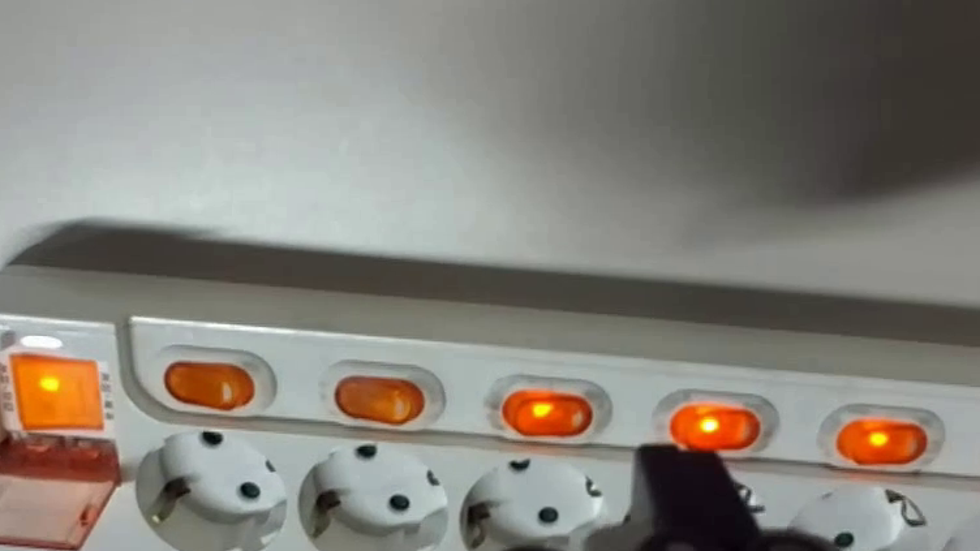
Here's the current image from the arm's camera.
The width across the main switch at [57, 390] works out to 2.2 cm.
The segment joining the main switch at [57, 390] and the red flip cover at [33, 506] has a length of 2.9 cm.
